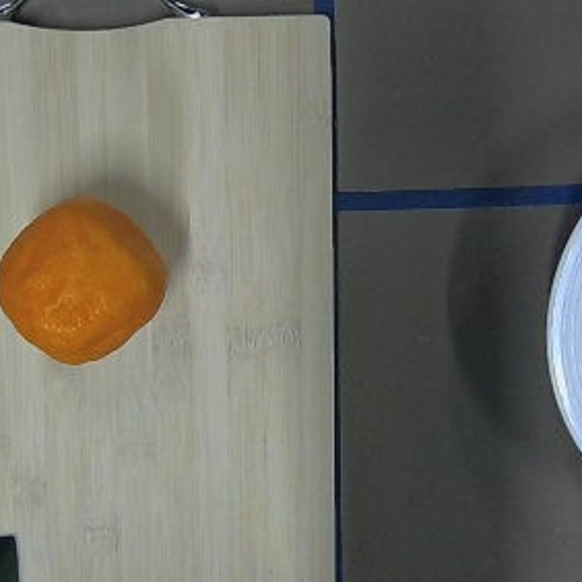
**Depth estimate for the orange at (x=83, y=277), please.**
16.7 inches

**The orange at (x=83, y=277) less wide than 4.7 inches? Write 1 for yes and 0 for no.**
1

